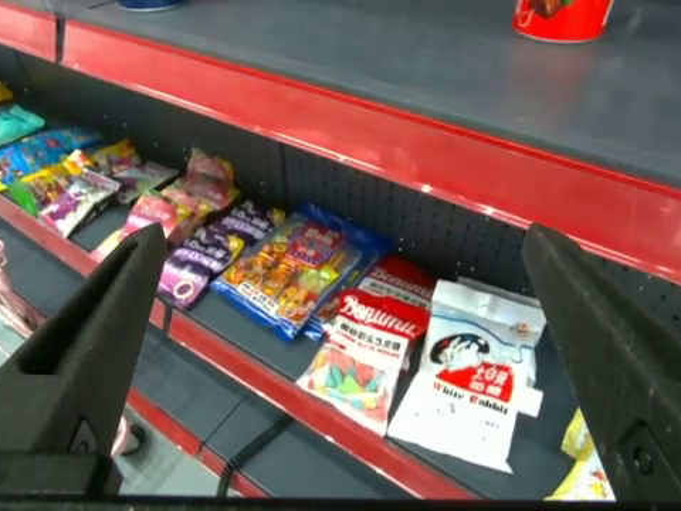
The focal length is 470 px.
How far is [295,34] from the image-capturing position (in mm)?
368

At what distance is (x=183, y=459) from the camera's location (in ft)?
3.424

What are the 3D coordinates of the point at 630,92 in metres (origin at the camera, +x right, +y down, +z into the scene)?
(0.177, -0.100, 0.298)

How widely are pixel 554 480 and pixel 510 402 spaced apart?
9.2 centimetres

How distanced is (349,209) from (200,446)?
0.619 m

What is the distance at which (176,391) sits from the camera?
105.9 cm

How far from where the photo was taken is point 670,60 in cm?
34.1

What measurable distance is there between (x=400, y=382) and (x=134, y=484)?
0.768 m

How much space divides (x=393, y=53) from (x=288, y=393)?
0.439 meters

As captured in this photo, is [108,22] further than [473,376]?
No

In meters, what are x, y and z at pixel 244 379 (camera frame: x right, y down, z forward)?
(-0.137, 0.177, 0.655)

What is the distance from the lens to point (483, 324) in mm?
625

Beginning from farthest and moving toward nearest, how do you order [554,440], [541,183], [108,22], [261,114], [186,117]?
[186,117] > [554,440] > [108,22] > [261,114] > [541,183]

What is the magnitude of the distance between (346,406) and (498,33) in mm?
432

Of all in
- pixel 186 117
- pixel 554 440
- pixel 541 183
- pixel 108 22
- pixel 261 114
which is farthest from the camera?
pixel 186 117

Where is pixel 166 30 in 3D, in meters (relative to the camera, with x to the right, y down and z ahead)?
(-0.143, -0.185, 0.373)

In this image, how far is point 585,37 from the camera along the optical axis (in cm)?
35.7

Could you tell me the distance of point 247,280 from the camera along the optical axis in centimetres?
69.9

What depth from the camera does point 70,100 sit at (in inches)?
42.68

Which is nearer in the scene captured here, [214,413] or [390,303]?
[390,303]

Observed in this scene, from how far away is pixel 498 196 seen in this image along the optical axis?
0.259 metres

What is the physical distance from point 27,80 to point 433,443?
127.7 cm
